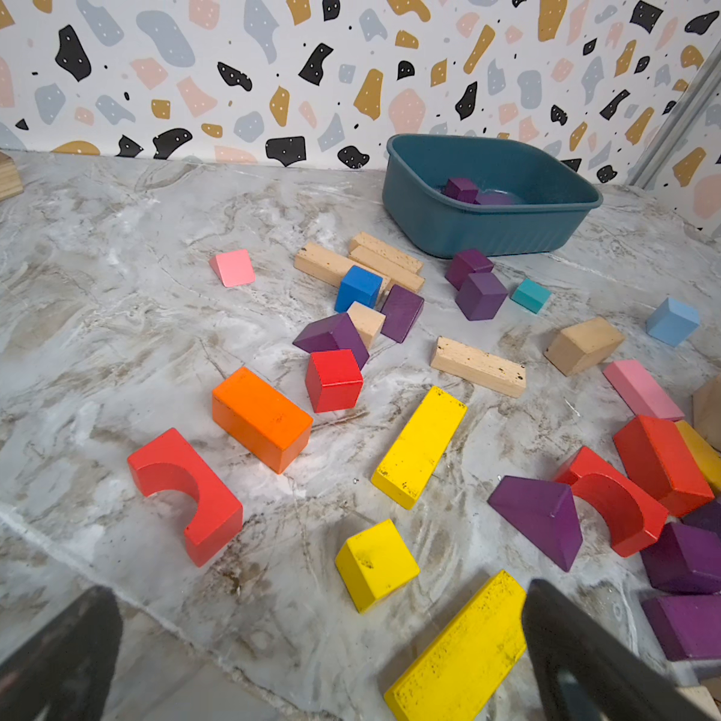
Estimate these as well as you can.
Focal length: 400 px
What is the current distance between the fingertips and the natural-wood block @ (586, 341)? Answer in centimetres. Answer: 33.9 centimetres
how far from the brick @ (262, 419) are the gripper tips right now
Answer in centimetres. Answer: 14.2 centimetres
Figure out whether the yellow bar @ (410, 461) lies left or right of the hand. Answer: right
left or right to line up w/ the yellow cube @ (378, 566)? Answer: right
How far does the TCP still need to travel forward to reach the level of the yellow cube @ (378, 566)? Answer in centimetres. Answer: 7.0 centimetres
